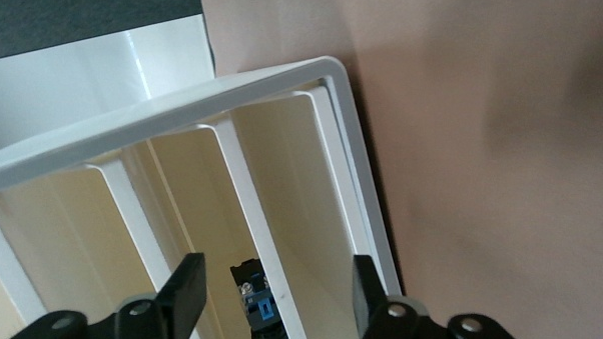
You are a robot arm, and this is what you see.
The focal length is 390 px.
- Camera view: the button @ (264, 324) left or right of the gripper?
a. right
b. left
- b
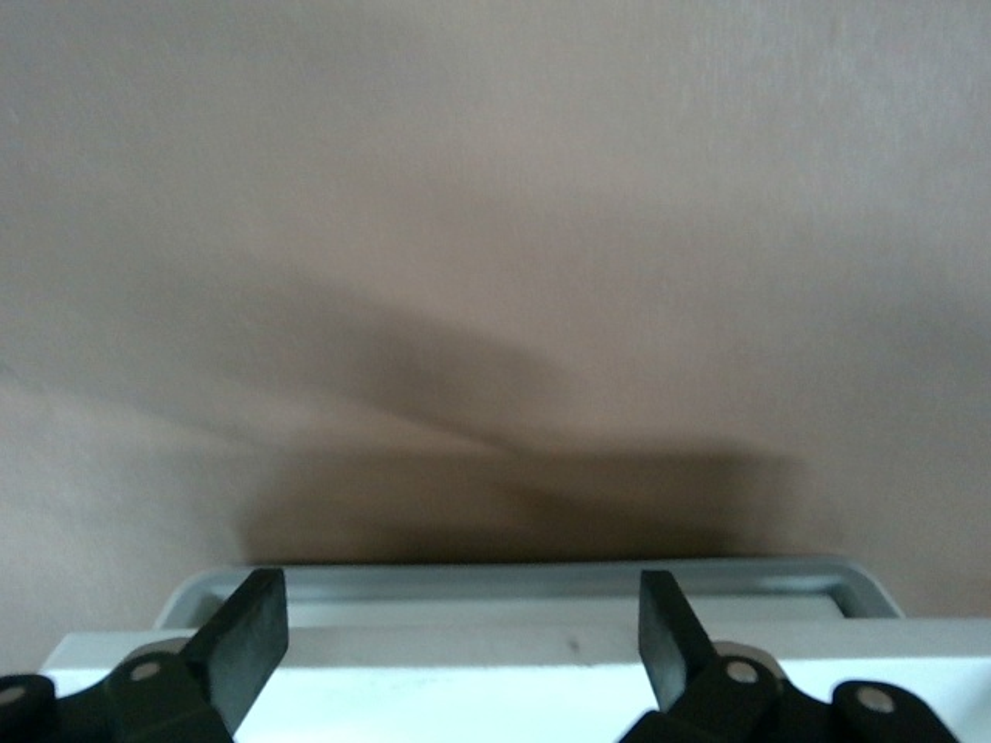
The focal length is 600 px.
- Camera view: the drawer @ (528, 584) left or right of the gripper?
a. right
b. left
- a
